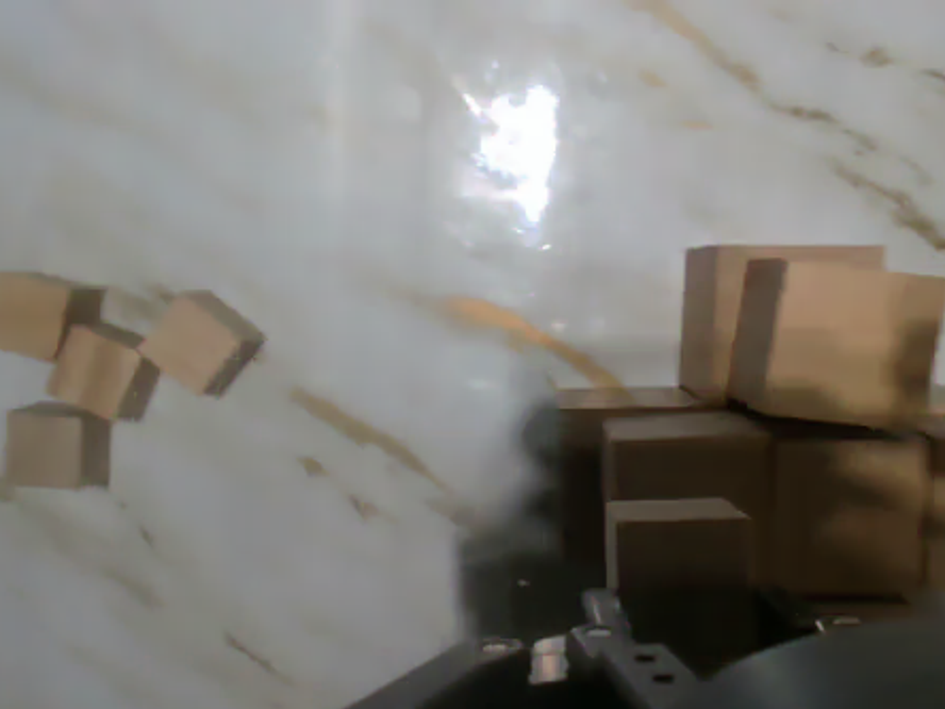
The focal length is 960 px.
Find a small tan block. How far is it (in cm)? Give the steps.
Pixel: (37, 301)
Edges: (31, 355), (50, 277)
Apparent size = √((50 - 31)² + (355 - 277)²) = 80 px
Physical size ≈ 3.1 cm
Depth = focal length · physical size / apparent size = 960 · 3.1 / 80 = 37.2 cm
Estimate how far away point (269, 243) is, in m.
0.380
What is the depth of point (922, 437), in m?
0.289
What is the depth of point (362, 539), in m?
0.393
